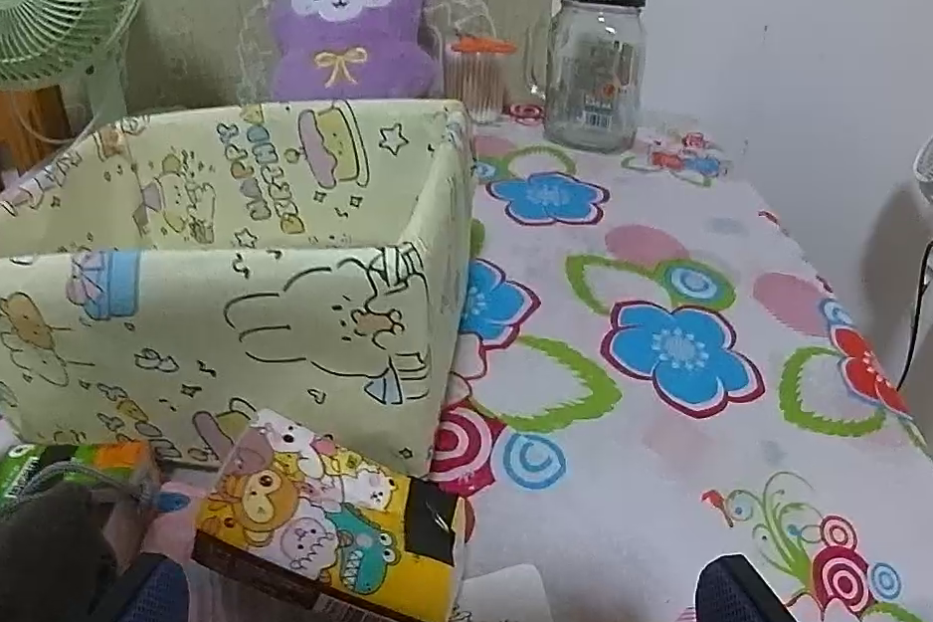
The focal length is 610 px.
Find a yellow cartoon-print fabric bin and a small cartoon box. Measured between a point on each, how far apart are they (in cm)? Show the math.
Yellow cartoon-print fabric bin: at (194, 272), depth ≈ 16.3 cm
Small cartoon box: at (343, 536), depth ≈ 16.5 cm
Offset across the image ≈ 8.6 cm
Depth offset = 16.5 − 16.3 = 0.2 cm
Distance = √(offset across the image² + depth offset²) = √(8.6² + 0.2²) = 8.6 cm
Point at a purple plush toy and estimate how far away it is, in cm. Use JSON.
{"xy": [348, 11], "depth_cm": 43.5}
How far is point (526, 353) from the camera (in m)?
0.278
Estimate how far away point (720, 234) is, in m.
0.370
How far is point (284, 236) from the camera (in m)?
0.315
